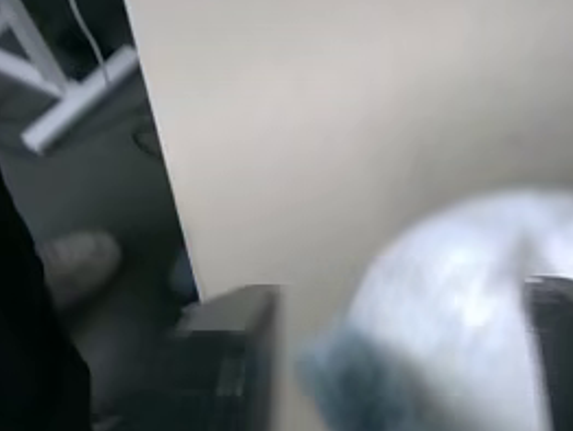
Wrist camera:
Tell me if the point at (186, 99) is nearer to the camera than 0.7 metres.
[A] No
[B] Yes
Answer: B
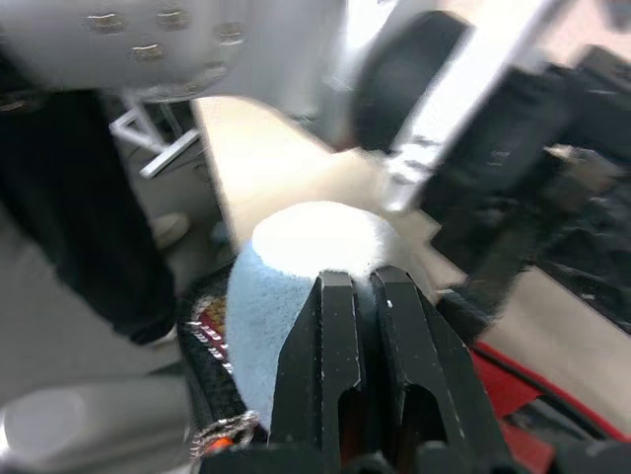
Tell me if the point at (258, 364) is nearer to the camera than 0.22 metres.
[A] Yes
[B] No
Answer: A
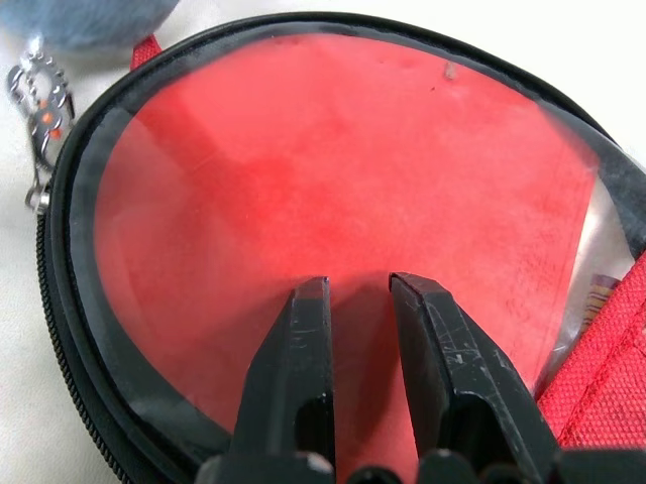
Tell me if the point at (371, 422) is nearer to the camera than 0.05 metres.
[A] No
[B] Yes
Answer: A
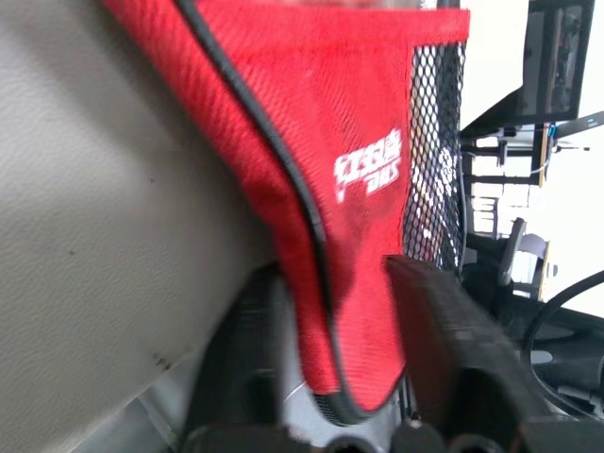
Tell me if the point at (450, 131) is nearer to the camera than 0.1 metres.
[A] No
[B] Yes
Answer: A
